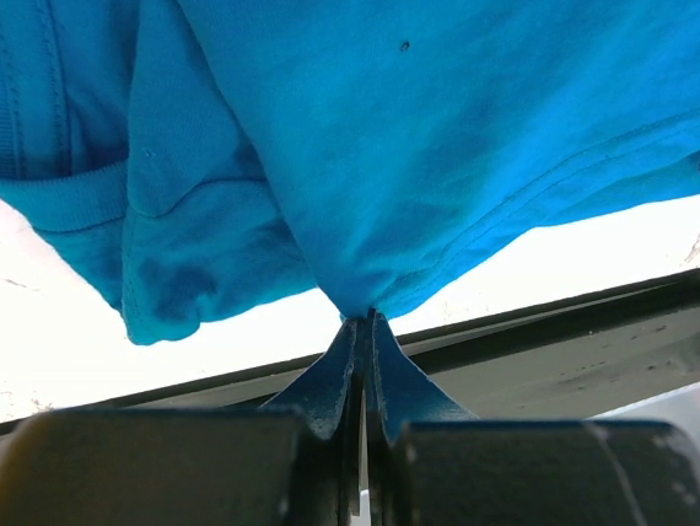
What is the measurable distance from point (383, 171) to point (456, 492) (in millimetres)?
103

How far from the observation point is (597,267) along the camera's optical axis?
0.225 m

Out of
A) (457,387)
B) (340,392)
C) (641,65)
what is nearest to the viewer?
(340,392)

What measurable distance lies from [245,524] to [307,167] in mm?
95

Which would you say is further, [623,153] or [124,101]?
[623,153]

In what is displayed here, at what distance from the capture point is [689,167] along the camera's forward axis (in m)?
0.173

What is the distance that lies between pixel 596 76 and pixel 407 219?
6.5 centimetres

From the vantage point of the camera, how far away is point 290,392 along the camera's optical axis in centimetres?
8.8

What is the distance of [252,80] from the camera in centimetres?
10.0

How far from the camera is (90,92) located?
105 mm

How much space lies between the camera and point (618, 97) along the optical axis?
0.453ft

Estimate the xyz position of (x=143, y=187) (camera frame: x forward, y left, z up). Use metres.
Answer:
(0.104, 0.044, 0.016)

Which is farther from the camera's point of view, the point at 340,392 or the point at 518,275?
the point at 518,275

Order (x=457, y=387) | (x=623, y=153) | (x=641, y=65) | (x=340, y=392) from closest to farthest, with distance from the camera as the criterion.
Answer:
1. (x=340, y=392)
2. (x=641, y=65)
3. (x=623, y=153)
4. (x=457, y=387)

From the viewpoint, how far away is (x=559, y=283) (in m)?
0.224

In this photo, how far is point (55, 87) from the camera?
0.102m

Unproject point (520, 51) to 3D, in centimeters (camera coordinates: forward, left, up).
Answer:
(11.8, -4.2, 5.3)

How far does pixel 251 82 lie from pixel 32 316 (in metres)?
0.102

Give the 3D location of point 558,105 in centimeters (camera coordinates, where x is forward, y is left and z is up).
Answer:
(12.9, -5.7, 4.3)

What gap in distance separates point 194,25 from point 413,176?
0.210 feet

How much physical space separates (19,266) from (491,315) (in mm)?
184

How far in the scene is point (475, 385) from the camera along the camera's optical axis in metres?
0.264

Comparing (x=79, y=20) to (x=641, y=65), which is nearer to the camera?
(x=79, y=20)
